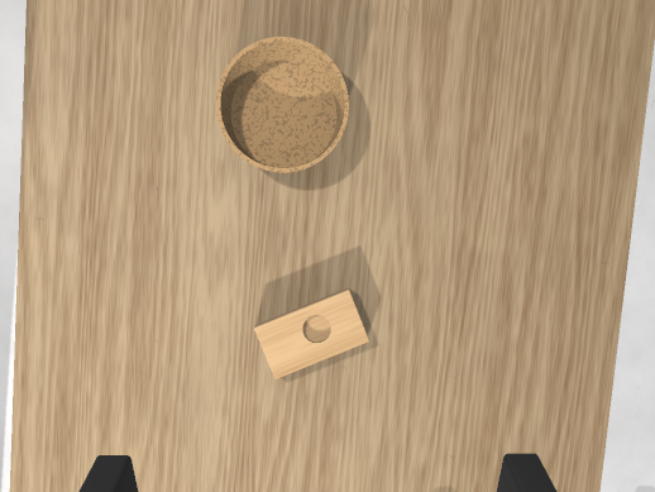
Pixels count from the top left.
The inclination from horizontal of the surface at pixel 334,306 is 0°.
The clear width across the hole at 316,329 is 2 cm.
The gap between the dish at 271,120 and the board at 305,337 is 8 cm.
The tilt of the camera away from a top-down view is 3°.
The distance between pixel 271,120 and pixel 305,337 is 15 cm.
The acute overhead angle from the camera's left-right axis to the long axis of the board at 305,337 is 22°.
